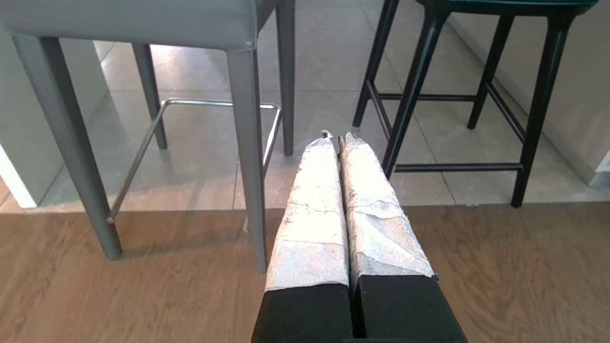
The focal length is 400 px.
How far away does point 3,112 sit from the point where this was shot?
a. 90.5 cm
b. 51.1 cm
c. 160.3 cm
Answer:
a
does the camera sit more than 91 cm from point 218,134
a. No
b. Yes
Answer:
b
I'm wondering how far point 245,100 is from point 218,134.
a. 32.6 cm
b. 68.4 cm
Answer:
b
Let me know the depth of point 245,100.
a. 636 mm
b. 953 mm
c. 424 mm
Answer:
a
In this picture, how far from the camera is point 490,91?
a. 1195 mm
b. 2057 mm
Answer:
a
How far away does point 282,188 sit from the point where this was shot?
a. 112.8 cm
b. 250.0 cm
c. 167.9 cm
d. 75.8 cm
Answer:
a
